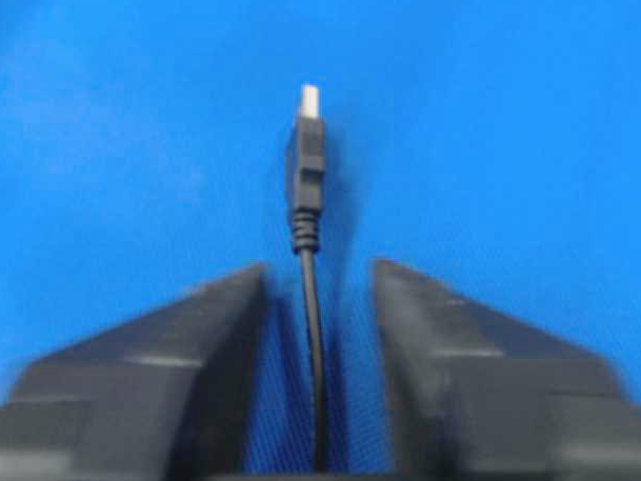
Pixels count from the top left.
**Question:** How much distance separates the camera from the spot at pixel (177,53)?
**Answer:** Its depth is about 0.210 meters.

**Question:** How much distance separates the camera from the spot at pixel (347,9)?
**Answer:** Its depth is about 0.219 meters.

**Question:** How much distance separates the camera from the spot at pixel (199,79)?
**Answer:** Its depth is about 0.205 meters.

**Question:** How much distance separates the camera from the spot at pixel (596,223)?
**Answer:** Its depth is about 0.182 meters.

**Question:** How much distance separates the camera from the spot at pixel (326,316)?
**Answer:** Its depth is about 0.168 meters.

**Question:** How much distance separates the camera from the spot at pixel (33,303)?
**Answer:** Its depth is about 0.170 meters.

